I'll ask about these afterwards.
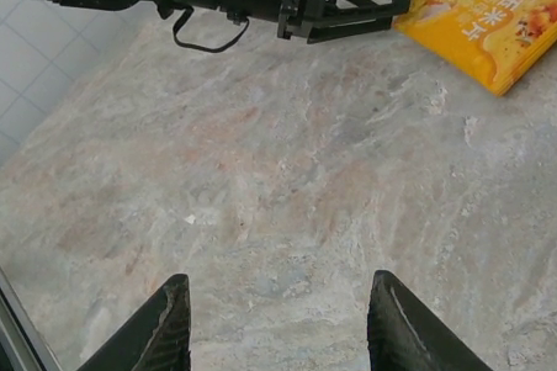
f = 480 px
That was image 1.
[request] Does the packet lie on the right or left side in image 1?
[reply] right
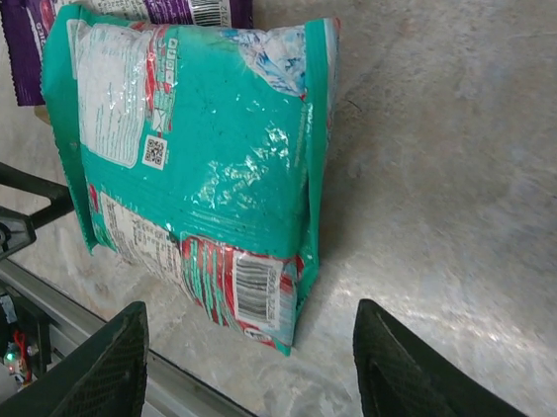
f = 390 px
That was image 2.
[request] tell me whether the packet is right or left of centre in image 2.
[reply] left
